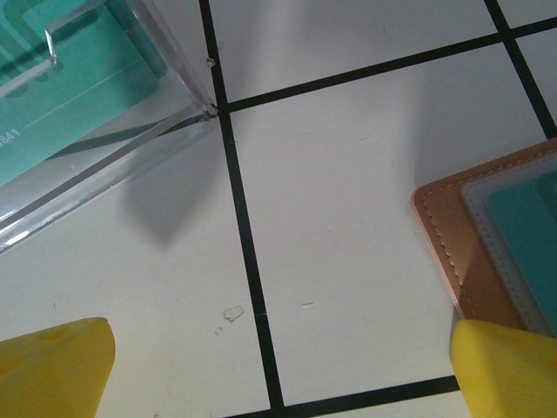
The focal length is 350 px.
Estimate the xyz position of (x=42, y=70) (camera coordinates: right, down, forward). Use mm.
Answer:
(-61, -37, 89)

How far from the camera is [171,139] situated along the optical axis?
4.83 inches

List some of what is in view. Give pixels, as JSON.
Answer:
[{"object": "clear box", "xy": [114, 160]}]

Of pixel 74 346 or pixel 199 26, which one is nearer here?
pixel 74 346

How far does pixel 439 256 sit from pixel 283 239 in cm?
4.7

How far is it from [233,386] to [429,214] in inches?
3.05

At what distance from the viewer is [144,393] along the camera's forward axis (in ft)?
0.341

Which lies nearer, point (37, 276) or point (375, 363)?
point (375, 363)

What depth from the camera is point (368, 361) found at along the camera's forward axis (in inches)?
3.82

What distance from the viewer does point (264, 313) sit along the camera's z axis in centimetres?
10.5

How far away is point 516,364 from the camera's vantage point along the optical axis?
0.070 m

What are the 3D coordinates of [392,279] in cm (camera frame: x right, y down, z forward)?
(3.4, 2.0, 10.2)

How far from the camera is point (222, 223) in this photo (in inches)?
4.46

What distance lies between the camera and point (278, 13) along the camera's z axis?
13.0 cm

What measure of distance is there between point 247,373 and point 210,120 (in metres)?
0.084

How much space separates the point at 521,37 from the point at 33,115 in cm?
16.2

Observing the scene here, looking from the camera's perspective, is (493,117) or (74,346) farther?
(493,117)

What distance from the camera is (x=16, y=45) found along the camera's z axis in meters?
0.096
